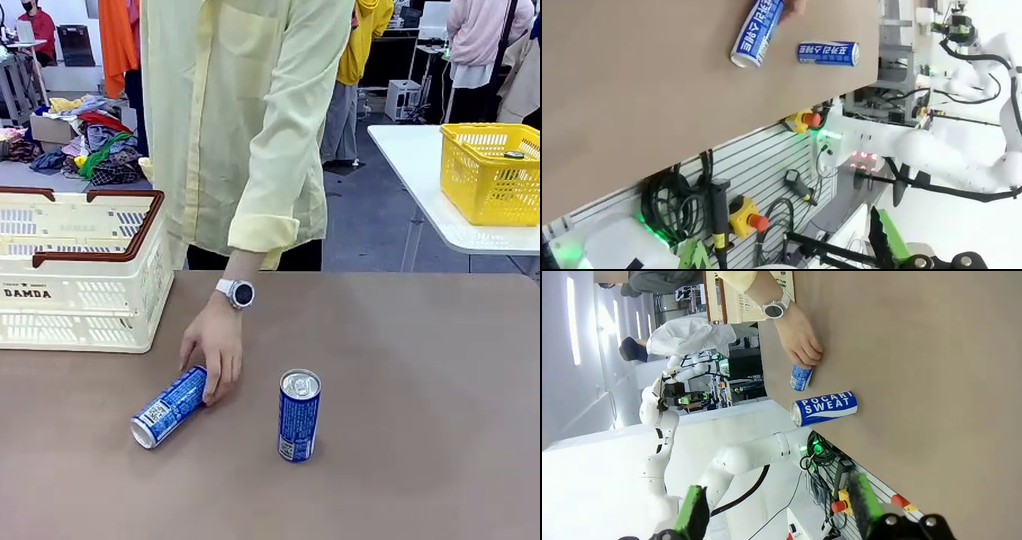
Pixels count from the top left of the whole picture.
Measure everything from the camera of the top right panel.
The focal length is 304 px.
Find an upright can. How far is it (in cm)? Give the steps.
Pixel: (829, 54)
Edges: (827, 41), (827, 65)
Size in pixels = 65 - 41 = 24 px
Actual size ≈ 4.8 cm
Depth = focal length · actual size / size in pixels = 304 · 4.8 / 24 = 60.8 cm
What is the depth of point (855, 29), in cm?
85.0
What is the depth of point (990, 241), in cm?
294.7
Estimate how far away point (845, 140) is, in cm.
100.6
